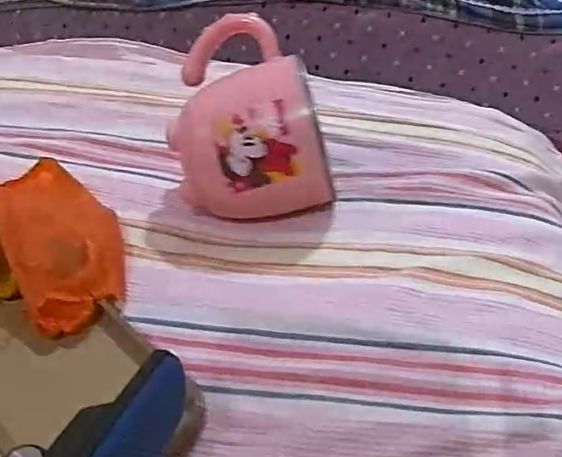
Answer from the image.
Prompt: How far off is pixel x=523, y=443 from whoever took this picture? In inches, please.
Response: Roughly 6.3 inches.

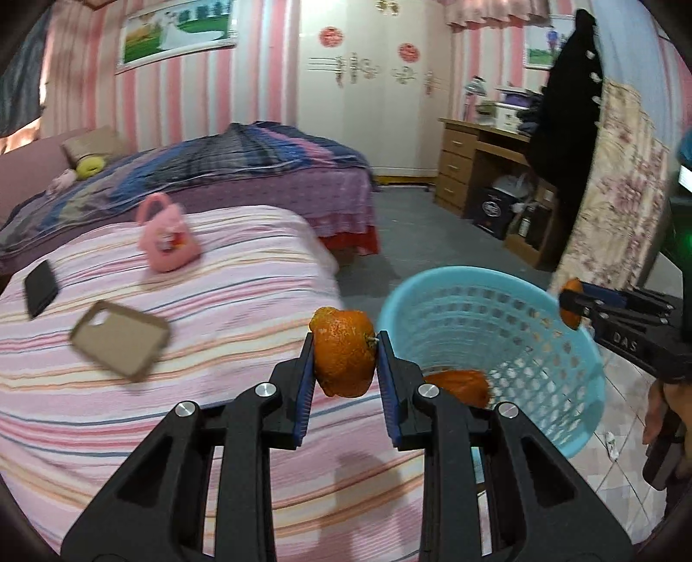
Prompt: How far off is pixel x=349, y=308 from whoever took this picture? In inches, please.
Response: Roughly 39.6 inches.

